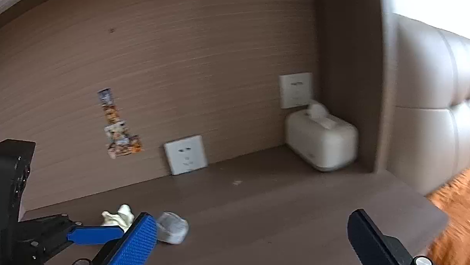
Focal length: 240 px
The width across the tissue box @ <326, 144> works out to 11.2 centimeters.
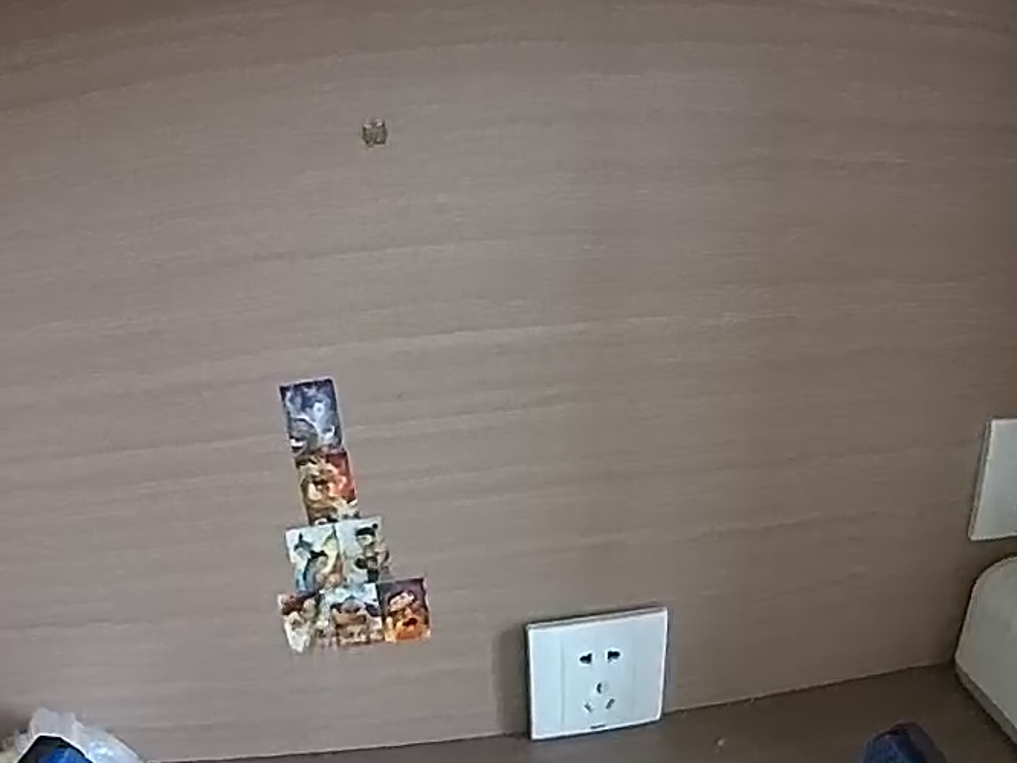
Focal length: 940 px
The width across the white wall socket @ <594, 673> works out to 8.2 centimeters.
